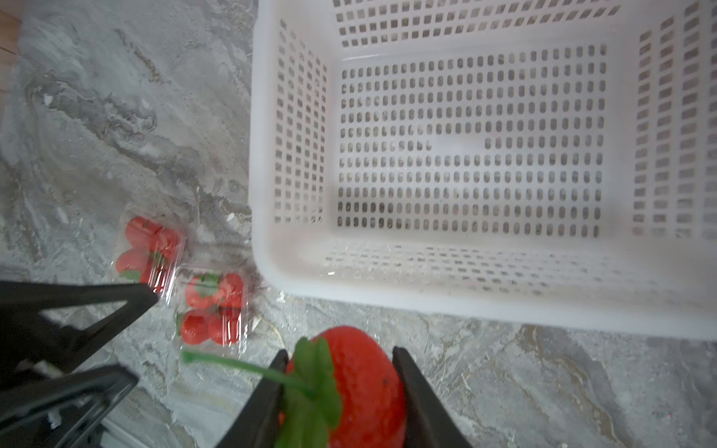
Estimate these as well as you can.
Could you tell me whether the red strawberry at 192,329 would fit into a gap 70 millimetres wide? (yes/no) Yes
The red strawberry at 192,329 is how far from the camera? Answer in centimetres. Along the camera's viewing axis, the red strawberry at 192,329 is 30.1 centimetres out.
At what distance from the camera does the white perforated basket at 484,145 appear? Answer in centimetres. The white perforated basket at 484,145 lies at roughly 26.3 centimetres from the camera.
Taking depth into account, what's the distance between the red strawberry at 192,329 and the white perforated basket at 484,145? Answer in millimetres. distance from the red strawberry at 192,329 to the white perforated basket at 484,145 is roughly 385 millimetres
